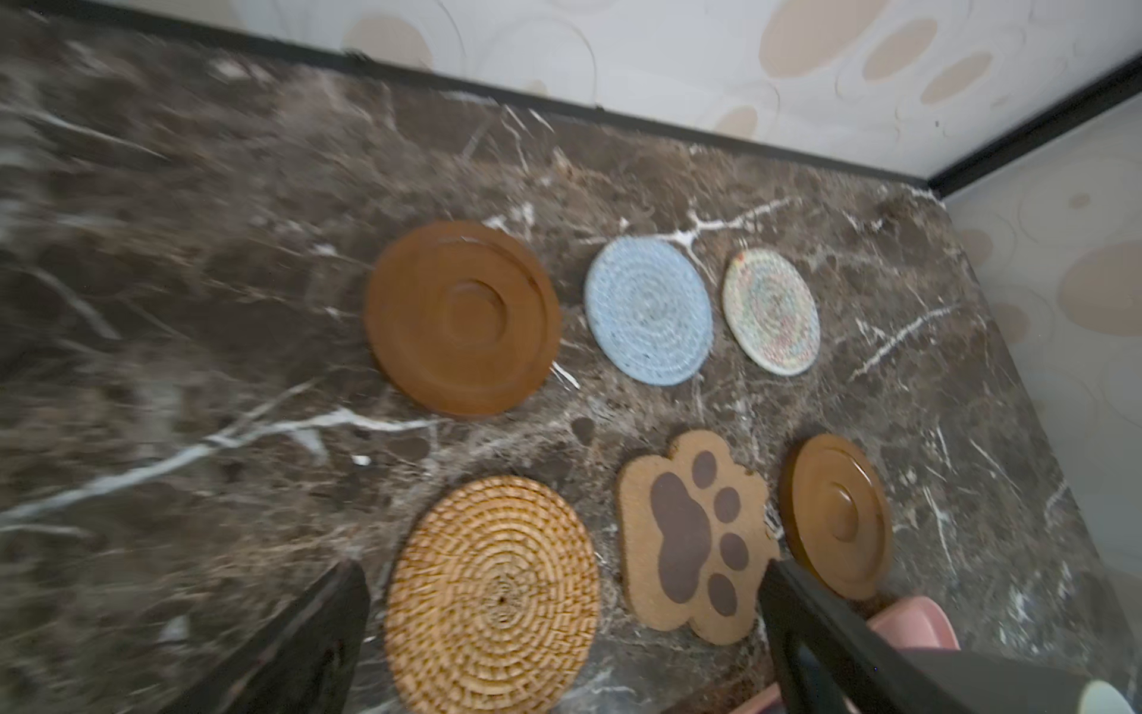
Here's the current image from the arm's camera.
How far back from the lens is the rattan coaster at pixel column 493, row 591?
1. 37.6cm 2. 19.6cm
2
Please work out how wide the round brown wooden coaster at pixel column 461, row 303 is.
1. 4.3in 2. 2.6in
1
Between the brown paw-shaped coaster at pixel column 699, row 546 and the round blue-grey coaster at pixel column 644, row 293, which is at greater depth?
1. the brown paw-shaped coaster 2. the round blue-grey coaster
2
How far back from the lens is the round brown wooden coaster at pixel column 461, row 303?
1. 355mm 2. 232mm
2
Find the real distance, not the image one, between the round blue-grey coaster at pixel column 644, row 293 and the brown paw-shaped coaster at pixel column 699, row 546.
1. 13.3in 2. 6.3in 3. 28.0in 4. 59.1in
2
